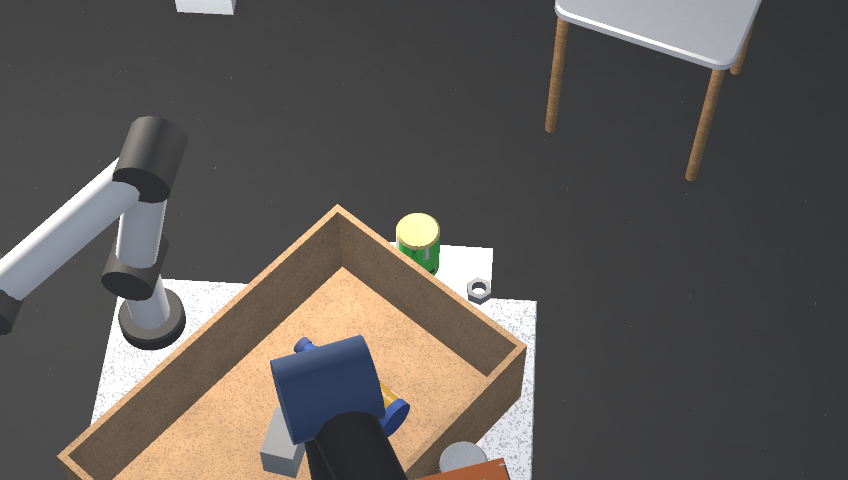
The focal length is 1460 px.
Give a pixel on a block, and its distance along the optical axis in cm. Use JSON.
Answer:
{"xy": [280, 448], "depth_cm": 225.1}

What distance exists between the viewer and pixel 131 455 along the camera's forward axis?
2301mm

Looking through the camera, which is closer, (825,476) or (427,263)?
(427,263)

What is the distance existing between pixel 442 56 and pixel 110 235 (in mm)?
1002

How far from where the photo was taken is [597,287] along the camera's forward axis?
11.501ft

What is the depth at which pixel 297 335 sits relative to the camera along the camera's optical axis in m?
2.441

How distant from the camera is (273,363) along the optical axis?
1.460 metres

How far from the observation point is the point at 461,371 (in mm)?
2404

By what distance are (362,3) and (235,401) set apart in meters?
1.876

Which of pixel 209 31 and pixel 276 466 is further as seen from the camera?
pixel 209 31

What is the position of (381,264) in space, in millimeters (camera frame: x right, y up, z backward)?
(-70, -40, -2394)

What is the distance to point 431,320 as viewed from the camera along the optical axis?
2.403 m

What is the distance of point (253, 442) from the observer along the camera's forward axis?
233.3 centimetres

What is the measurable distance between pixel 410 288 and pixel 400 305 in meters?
0.083

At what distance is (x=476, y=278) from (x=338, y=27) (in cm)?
164.1

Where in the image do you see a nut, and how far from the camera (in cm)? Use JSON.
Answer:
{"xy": [478, 297], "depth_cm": 246.2}

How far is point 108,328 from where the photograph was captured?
3440 millimetres

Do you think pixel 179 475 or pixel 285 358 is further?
pixel 179 475

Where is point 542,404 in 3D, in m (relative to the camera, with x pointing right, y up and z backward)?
(0.271, -0.376, -3.333)
